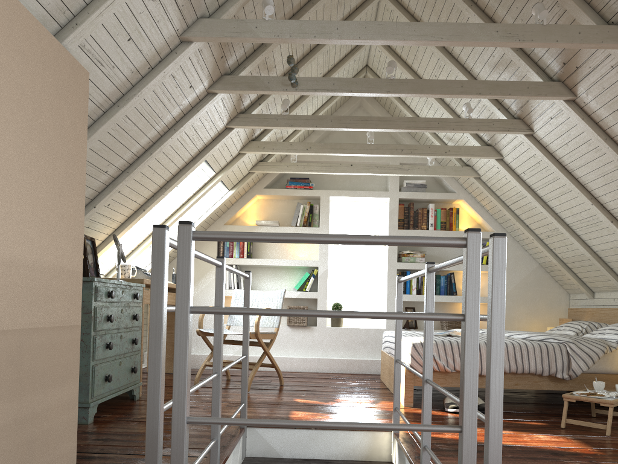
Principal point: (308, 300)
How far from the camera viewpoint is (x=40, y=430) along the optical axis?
5.93ft

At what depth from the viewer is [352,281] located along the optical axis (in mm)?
5723

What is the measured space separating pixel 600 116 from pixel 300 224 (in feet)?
9.78

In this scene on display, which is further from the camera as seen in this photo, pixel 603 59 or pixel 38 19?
pixel 603 59

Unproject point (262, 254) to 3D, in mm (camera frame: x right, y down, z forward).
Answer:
(-492, -488, 5586)

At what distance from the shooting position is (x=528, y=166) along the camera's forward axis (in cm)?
402

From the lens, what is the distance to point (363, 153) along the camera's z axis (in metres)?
4.24

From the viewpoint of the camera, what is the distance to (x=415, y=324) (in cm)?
537

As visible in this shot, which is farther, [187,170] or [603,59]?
[187,170]

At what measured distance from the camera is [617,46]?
2438 mm

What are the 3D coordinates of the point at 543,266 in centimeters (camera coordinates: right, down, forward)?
(234, -34, 529)

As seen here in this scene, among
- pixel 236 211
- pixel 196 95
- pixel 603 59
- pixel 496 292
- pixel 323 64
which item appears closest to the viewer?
pixel 496 292

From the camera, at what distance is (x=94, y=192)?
10.0ft

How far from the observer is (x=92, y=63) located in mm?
2176

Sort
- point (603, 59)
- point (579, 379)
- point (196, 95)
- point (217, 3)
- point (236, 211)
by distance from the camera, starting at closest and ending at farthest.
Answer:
1. point (217, 3)
2. point (603, 59)
3. point (196, 95)
4. point (579, 379)
5. point (236, 211)

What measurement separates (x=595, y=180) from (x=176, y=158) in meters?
2.76

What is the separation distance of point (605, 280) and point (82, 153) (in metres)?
4.17

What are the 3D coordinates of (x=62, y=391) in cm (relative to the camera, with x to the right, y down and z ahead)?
(-91, 33, 195)

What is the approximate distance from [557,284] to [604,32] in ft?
10.8

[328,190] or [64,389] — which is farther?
[328,190]

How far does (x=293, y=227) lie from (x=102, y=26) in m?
3.41

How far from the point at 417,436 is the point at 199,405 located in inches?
66.4

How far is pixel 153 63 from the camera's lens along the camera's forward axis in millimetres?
2477
